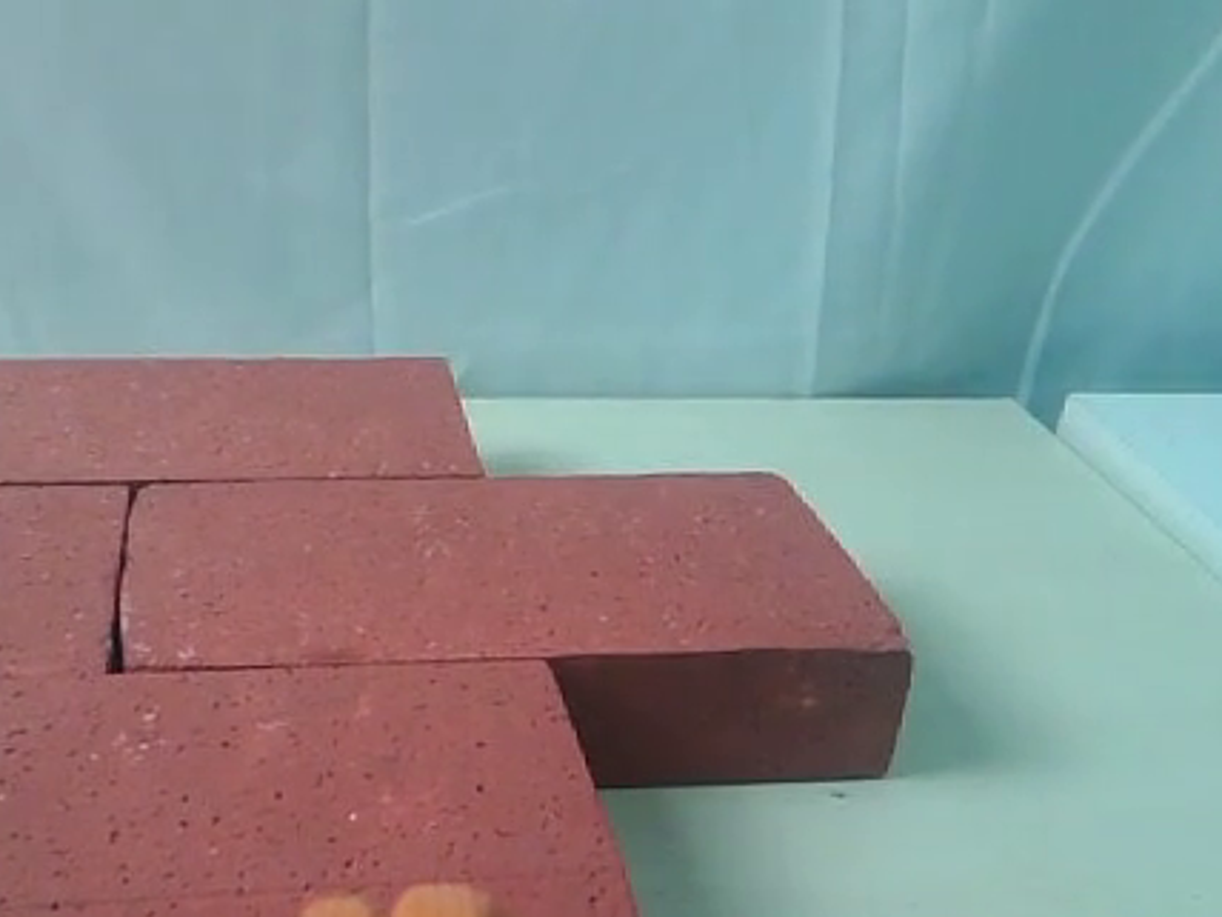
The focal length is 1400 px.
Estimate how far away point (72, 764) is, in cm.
35.7
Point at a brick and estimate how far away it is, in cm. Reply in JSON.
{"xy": [715, 635], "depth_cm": 41.8}
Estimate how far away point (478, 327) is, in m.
0.70
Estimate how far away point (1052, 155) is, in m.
0.67
